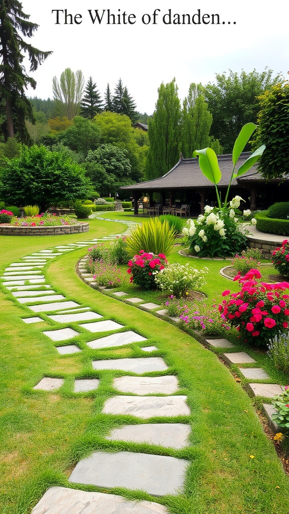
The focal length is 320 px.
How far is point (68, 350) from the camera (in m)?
3.51
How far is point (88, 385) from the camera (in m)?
2.80
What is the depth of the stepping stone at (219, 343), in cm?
365.6
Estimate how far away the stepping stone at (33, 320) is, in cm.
441.4
